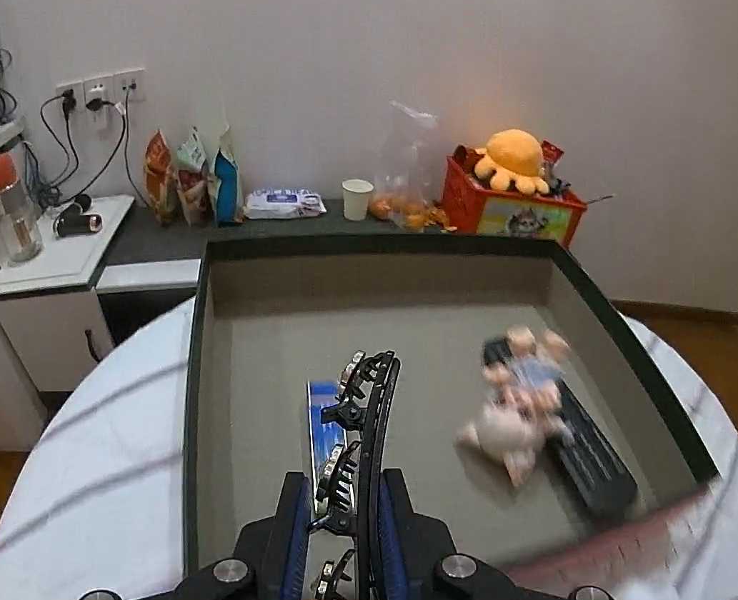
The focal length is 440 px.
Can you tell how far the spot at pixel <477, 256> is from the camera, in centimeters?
34.5
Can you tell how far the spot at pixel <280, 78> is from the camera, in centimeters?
95.8
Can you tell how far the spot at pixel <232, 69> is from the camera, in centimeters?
92.3
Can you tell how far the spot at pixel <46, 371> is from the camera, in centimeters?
90.4
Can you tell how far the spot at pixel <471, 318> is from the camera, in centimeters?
34.2
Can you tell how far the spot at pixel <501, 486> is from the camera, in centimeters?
22.8
